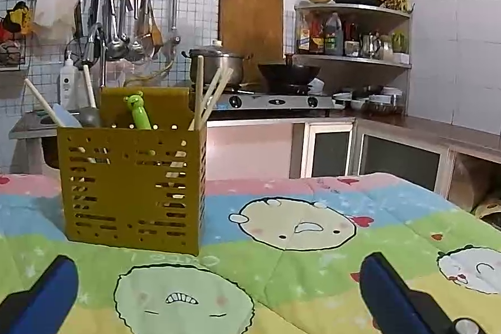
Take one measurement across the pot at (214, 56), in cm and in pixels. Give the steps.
Actual size ≈ 27.6 cm
Edges: (183, 56), (243, 70)
Size in pixels = √((243 - 183)² + (70 - 56)²) = 62 px
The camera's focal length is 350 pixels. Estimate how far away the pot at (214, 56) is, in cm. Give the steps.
Depth = focal length · actual size / size in pixels = 350 · 27.6 / 62 = 155.8 cm
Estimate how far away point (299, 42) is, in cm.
206.6
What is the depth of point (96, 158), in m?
0.338
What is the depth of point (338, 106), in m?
1.890
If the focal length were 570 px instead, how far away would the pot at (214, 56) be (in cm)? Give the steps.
Depth = focal length · actual size / size in pixels = 570 · 27.6 / 62 = 253.7 cm
